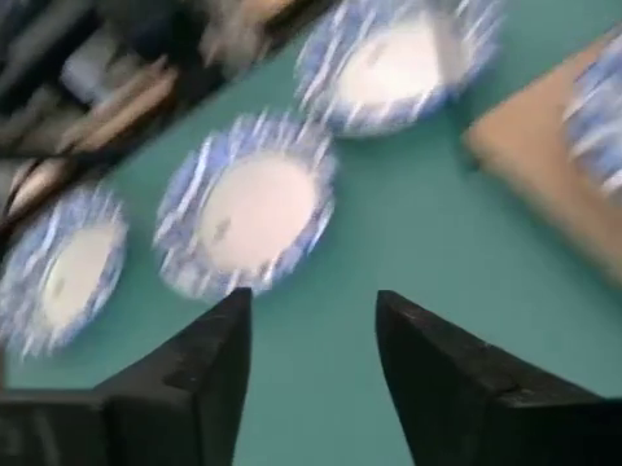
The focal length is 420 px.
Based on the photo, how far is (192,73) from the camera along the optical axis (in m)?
0.516

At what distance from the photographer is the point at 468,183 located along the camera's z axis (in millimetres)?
364

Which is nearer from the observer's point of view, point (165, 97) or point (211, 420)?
point (211, 420)

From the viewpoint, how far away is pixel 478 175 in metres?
0.365

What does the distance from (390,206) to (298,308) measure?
0.122m

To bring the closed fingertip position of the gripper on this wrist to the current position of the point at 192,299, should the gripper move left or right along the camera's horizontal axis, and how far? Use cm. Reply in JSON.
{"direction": "left", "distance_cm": 12.1}

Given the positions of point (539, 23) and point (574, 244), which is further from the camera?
point (539, 23)

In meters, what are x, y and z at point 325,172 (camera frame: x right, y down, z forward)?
(0.013, -0.056, 0.392)

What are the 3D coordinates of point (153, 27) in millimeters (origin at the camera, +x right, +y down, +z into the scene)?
(-168, -219, 431)

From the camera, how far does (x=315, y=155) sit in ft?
1.335

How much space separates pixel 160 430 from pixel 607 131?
0.877ft

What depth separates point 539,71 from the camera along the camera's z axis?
0.391 metres

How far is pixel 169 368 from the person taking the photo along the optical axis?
64 millimetres

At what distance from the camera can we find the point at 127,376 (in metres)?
0.061

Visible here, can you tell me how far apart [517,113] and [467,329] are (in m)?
0.165

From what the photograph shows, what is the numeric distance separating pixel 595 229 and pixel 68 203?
0.542 meters

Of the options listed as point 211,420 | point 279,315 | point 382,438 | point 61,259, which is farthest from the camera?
point 61,259

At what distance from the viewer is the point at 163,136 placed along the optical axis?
567 mm

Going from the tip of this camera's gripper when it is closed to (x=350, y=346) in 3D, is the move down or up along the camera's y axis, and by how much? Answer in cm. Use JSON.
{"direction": "down", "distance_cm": 7.1}

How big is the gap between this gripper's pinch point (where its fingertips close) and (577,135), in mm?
218

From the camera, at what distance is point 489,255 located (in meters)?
0.329

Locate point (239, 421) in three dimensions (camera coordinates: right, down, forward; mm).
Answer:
(-15, 40, 87)

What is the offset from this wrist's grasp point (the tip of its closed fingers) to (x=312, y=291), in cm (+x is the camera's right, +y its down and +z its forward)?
(0.0, 3.3, 25.9)

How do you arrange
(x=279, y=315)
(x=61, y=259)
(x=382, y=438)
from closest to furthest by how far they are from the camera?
(x=382, y=438)
(x=279, y=315)
(x=61, y=259)

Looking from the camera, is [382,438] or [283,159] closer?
[382,438]

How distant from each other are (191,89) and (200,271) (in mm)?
261

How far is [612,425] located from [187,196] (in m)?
0.445
